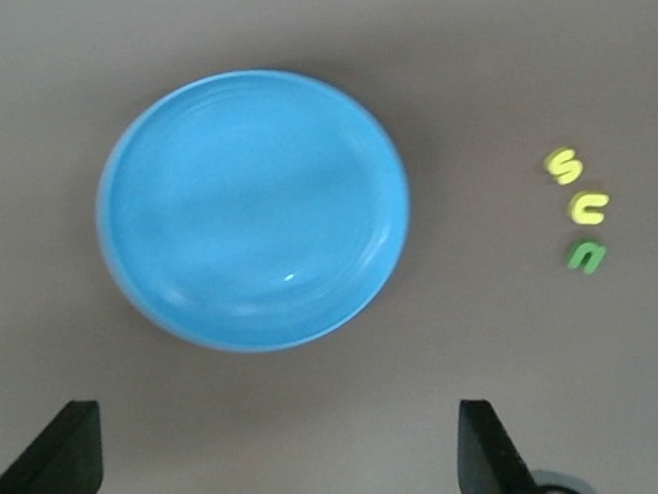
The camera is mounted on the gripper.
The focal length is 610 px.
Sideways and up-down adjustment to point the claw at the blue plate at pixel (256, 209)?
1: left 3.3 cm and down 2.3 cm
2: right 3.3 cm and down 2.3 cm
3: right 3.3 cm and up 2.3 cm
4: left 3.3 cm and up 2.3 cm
4
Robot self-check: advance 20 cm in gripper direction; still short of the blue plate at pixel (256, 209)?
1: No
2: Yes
2
